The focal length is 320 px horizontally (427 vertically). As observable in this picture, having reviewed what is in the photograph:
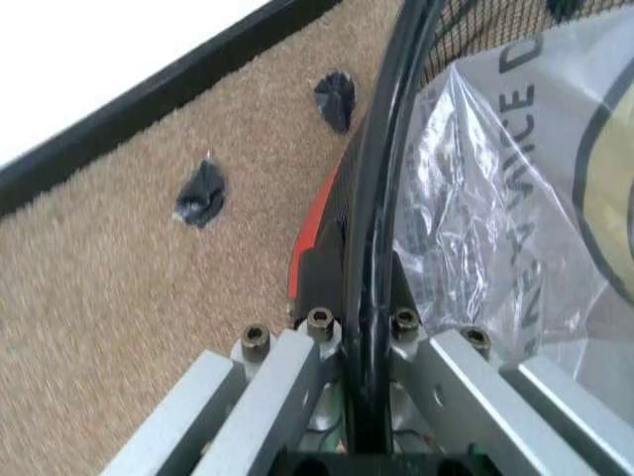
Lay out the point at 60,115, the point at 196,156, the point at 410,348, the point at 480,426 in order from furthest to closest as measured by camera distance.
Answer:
the point at 196,156, the point at 60,115, the point at 410,348, the point at 480,426

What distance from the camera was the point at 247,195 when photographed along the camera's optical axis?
0.376 m

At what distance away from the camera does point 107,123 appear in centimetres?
32.7

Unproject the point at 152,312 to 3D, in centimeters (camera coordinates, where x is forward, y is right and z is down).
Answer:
(34.9, -17.5, 5.8)

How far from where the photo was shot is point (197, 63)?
1.122 ft

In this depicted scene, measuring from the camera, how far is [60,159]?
0.324 meters

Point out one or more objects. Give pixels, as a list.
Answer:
- garbage bag (495, 198)

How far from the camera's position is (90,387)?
333 mm

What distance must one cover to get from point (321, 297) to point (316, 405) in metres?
0.025

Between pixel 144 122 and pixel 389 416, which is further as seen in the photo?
pixel 144 122

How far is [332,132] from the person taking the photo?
0.396m

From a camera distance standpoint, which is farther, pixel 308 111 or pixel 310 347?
pixel 308 111

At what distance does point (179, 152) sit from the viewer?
370mm

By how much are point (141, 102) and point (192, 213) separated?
9.9 centimetres

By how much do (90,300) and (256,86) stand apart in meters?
0.256

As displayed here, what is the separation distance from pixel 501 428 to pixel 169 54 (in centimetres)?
34.7

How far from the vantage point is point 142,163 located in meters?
0.363

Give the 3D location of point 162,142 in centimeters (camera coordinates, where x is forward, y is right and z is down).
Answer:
(36.8, -17.3, -8.5)
